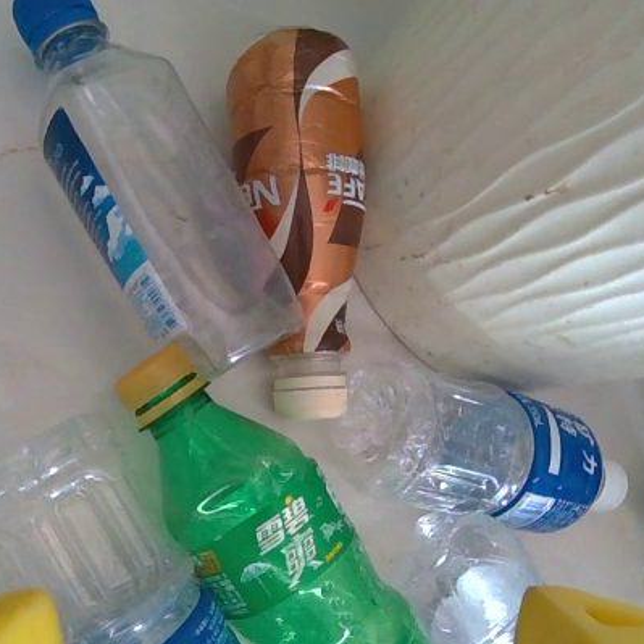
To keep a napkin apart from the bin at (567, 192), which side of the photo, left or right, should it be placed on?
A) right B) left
B) left

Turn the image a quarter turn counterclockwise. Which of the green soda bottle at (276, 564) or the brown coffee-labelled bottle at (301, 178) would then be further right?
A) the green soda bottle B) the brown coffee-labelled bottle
A) the green soda bottle

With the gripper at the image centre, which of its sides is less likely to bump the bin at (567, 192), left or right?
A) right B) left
B) left

